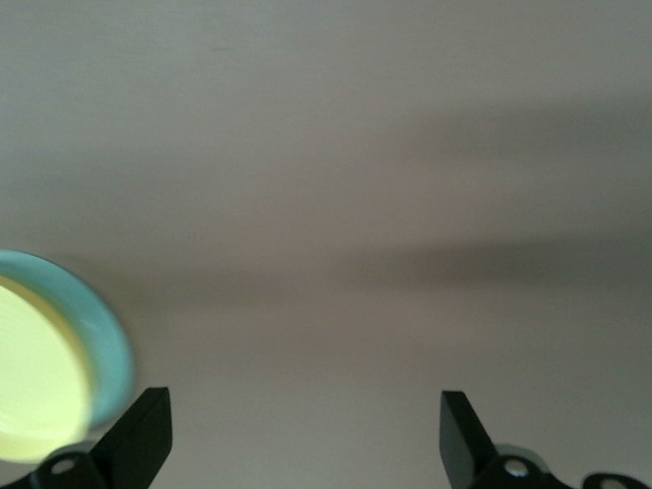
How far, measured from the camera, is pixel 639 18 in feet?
0.830

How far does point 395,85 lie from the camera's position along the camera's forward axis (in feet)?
0.948

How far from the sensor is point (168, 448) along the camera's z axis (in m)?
0.149

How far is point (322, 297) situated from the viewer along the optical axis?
353 mm

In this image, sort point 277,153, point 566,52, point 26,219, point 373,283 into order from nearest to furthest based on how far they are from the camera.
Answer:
point 566,52 < point 277,153 < point 373,283 < point 26,219

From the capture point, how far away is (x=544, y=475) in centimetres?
10.2

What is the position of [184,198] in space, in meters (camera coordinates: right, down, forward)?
(-0.105, -0.034, 0.342)

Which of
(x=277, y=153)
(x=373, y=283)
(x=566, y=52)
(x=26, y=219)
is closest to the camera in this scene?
(x=566, y=52)

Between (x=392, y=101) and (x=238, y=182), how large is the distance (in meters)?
0.122

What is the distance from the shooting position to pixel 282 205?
0.331 meters

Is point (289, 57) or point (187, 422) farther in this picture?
point (187, 422)

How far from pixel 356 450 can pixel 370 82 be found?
1.001 feet

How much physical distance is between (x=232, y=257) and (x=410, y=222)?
0.448 ft

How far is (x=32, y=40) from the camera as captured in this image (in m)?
0.317

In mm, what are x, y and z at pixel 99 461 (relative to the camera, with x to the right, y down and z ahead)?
(-56, 54, 115)

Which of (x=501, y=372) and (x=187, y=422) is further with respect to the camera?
(x=187, y=422)

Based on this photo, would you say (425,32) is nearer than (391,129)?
Yes

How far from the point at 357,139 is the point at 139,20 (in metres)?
0.164

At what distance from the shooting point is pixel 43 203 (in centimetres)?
36.2

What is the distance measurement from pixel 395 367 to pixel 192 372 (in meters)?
0.174

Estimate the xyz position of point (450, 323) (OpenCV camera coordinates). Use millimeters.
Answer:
(94, 60, 343)

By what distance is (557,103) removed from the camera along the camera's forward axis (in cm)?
27.6

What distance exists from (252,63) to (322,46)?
4.7cm
